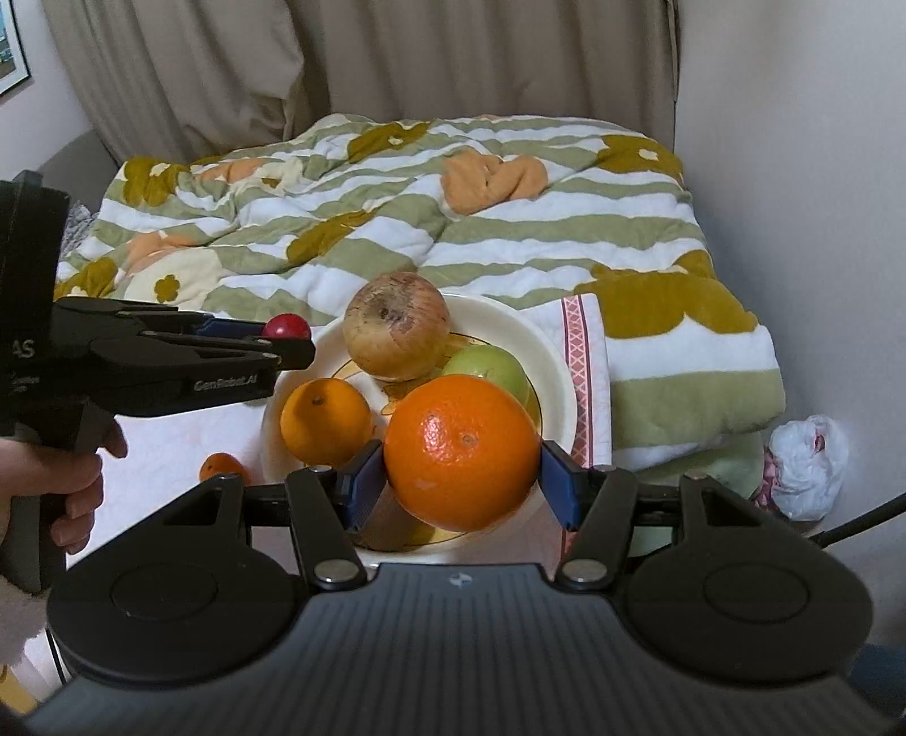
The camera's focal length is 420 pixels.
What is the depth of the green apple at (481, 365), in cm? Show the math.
Real size ~ 4.7 cm
Edges: (455, 355), (529, 384)
Apparent size = sqrt((529 - 455)**2 + (384 - 355)**2) = 79 px
Depth = focal length * real size / apparent size = 420 * 4.7 / 79 = 25.0 cm
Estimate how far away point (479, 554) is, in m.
0.219
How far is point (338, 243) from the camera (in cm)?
66.7
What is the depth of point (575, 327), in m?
0.328
